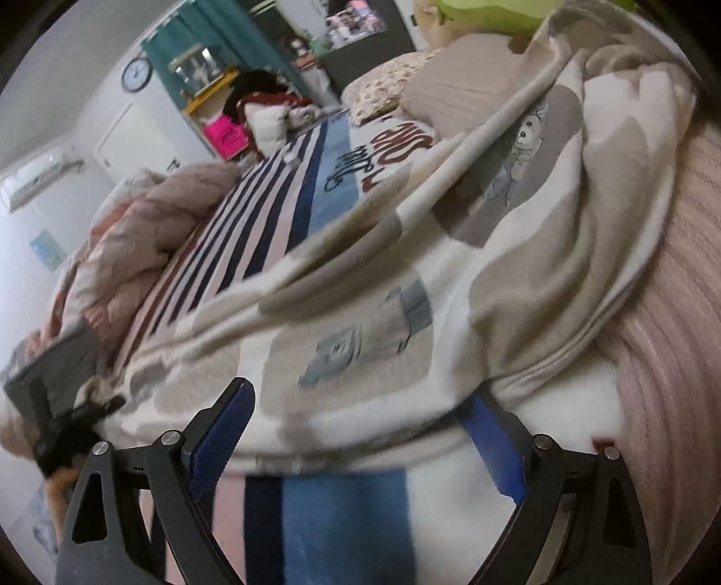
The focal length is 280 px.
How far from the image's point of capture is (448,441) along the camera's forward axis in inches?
3.95

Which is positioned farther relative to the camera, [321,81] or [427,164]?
[321,81]

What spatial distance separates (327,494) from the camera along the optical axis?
11.2 cm

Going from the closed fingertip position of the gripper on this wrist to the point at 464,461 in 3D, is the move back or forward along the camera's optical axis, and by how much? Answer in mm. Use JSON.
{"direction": "back", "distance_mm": 34}

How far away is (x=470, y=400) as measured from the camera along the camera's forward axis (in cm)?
9.3

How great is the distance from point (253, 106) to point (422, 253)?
189.2cm

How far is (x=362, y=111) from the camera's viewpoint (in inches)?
20.39

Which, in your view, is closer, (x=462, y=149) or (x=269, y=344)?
(x=462, y=149)

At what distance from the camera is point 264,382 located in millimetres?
161

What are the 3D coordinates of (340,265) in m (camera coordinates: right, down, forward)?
(-0.008, -0.024, 0.163)

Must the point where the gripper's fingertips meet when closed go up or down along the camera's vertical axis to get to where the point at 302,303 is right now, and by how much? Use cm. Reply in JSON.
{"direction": "up", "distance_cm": 3.8}

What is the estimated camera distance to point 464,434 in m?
0.099

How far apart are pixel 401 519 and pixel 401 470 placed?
0.023 meters

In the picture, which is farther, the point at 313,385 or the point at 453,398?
the point at 313,385

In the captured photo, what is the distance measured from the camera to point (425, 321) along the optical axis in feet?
0.437

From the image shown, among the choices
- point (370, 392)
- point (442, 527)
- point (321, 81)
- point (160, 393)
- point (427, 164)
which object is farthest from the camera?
point (321, 81)

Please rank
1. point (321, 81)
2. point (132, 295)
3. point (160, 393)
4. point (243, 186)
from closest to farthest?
point (160, 393) < point (132, 295) < point (243, 186) < point (321, 81)

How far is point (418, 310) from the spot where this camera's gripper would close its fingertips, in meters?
0.048

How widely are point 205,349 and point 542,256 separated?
0.803 ft

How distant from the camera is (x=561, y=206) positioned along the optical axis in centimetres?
7.8

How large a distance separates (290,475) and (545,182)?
0.190m

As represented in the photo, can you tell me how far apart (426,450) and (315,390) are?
6.4 centimetres

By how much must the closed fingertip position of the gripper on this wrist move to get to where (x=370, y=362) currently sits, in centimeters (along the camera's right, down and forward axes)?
(0.7, -0.9, 0.6)

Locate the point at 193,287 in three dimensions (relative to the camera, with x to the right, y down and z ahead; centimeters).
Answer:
(-28.2, -3.3, 42.6)

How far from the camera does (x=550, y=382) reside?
0.092m

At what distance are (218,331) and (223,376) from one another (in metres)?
0.046

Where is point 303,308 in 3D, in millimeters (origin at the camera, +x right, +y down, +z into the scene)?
(-33, 2, 180)
